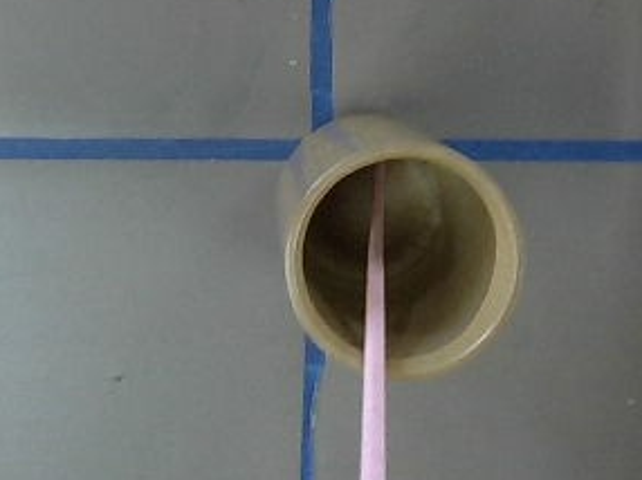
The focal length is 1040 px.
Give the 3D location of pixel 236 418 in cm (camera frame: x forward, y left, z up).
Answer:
(49.9, 4.0, -8.4)

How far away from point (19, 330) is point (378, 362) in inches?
8.05

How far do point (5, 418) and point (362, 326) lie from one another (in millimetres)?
191

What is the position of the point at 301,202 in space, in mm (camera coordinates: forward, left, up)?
(356, 7, 13)

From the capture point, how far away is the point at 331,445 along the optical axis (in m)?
0.504

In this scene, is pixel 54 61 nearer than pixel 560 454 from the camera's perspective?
Yes

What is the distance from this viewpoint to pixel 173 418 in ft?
1.631

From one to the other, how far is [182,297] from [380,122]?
4.88 inches

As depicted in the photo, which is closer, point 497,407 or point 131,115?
point 131,115

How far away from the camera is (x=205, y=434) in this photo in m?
0.499

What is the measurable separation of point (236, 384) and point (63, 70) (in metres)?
0.167

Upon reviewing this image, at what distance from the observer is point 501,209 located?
0.358 metres

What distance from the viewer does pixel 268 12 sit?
1.516 feet

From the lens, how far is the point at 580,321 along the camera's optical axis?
49.9 cm

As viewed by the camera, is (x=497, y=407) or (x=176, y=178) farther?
(x=497, y=407)

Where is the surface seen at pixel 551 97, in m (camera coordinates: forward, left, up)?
(0.477, -0.104, 0.065)

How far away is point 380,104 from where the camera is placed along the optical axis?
474mm

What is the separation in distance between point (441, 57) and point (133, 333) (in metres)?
0.190

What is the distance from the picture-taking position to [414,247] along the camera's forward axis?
1.549ft

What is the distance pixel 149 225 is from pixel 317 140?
0.092 meters

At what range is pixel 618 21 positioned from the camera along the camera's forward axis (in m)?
0.472
